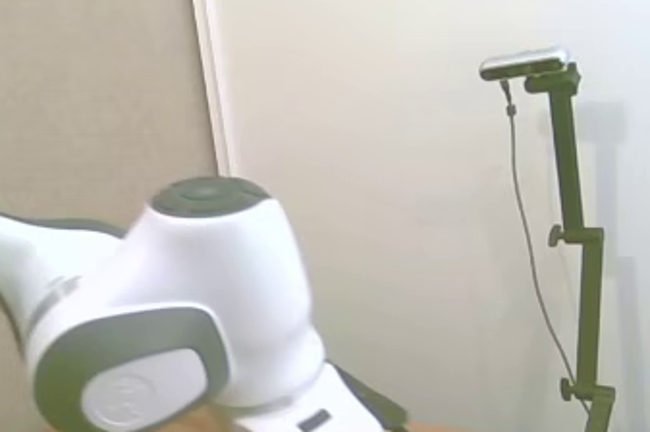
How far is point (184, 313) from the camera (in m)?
0.42
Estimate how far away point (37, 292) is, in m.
0.47
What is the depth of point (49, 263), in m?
0.49
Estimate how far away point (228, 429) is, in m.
0.49
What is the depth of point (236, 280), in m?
0.43
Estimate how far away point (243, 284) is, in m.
0.43
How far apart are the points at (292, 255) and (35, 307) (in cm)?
15.9
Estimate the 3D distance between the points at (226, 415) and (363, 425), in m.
0.09
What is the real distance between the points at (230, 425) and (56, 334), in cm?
13.2
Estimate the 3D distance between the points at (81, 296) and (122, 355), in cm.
4.7
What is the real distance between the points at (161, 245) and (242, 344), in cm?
7.6
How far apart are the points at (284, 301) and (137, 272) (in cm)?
8.7
